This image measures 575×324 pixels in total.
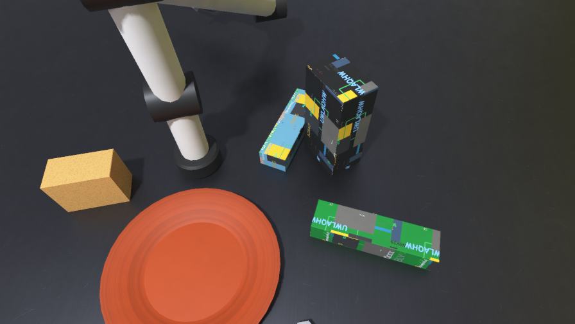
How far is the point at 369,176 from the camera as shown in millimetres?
584

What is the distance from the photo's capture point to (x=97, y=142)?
644 millimetres

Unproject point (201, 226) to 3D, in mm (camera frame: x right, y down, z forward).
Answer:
(-137, 103, 531)

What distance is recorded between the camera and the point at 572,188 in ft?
1.839

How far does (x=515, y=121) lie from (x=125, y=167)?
733mm

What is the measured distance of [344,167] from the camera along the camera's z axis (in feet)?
1.921

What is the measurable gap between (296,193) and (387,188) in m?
0.156

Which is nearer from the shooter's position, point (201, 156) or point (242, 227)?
point (242, 227)

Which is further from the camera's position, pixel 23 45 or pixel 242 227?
pixel 23 45

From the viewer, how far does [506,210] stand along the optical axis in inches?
21.24

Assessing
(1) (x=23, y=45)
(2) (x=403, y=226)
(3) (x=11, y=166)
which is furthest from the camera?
(1) (x=23, y=45)

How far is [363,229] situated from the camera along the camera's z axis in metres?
0.486

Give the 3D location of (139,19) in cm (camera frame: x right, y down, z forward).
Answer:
(-14.9, -14.3, 33.6)

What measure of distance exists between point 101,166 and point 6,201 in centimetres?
21.3

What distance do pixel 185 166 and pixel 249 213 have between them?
13.8cm

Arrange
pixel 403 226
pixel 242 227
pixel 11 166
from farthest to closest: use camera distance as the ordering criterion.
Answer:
1. pixel 11 166
2. pixel 242 227
3. pixel 403 226

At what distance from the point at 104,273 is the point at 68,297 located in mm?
63

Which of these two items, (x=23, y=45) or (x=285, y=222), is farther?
(x=23, y=45)

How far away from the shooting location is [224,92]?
719 mm

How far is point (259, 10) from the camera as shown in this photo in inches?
24.63

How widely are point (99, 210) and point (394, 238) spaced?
475 millimetres

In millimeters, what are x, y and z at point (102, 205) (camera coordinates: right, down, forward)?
(-310, 73, 559)

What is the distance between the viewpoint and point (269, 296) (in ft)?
1.480
